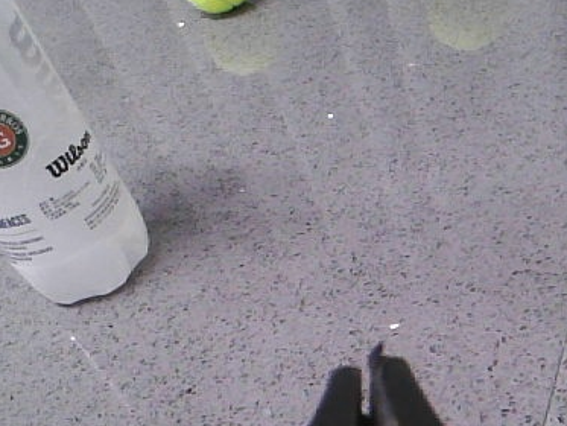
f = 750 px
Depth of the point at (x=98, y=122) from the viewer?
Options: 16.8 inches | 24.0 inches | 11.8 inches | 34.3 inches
24.0 inches
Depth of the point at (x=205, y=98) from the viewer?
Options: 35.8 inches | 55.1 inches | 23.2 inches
23.2 inches
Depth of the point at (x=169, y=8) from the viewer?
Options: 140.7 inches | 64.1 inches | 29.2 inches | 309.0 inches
29.2 inches
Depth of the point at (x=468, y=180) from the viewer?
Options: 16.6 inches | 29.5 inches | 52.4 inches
16.6 inches
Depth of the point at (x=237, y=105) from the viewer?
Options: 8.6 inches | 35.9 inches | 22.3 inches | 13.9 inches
22.3 inches
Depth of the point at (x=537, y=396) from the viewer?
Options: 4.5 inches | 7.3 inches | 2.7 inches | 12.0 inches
12.0 inches
